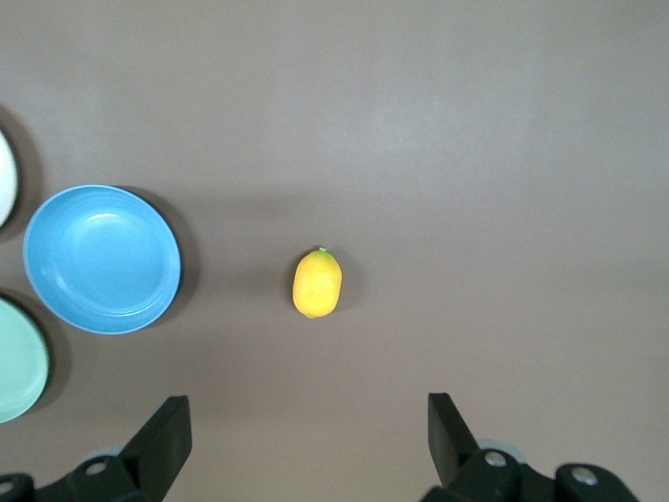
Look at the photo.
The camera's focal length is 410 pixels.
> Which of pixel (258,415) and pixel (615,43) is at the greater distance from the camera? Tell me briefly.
Pixel (258,415) is more distant.
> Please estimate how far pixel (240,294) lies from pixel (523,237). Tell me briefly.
About 38.9 centimeters.
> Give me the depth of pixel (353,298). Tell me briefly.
55.9 centimeters from the camera.
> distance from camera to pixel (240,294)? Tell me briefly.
55.7 centimeters from the camera.
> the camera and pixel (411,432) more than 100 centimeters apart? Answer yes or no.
no
